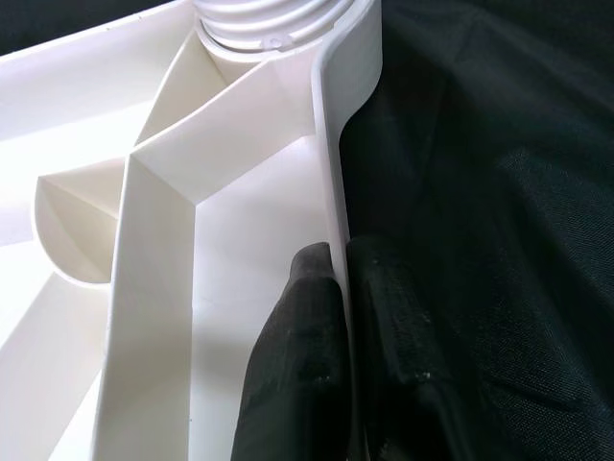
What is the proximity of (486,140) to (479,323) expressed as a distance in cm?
4.9

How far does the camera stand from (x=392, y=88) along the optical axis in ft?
0.395

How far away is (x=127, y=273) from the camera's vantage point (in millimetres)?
107

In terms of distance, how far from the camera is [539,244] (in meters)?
0.093

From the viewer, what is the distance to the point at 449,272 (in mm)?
97

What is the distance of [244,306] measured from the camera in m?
0.120

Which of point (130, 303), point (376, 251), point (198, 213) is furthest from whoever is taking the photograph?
point (198, 213)

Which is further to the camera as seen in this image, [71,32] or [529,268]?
[71,32]

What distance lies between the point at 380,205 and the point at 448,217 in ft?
0.062

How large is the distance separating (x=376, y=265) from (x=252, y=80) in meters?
0.072

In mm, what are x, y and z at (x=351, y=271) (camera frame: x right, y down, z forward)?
(8, 8, 74)

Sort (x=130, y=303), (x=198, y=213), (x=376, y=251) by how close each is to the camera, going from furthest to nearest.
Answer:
(x=198, y=213)
(x=130, y=303)
(x=376, y=251)

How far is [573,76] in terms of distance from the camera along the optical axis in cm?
10.5

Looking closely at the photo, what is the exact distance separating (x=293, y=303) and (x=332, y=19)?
0.088 meters

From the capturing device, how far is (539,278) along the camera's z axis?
9.0cm

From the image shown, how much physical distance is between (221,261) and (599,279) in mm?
106

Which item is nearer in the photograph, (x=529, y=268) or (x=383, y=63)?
(x=529, y=268)

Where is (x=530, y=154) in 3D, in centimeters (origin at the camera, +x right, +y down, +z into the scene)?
(5.7, -2.0, 10.0)

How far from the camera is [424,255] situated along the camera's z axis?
10.1cm

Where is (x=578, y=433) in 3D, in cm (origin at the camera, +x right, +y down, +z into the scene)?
(5.3, 4.1, 7.7)

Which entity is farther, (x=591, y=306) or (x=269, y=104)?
(x=269, y=104)

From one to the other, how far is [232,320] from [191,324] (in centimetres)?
1.6

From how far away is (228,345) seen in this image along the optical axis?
0.116 m
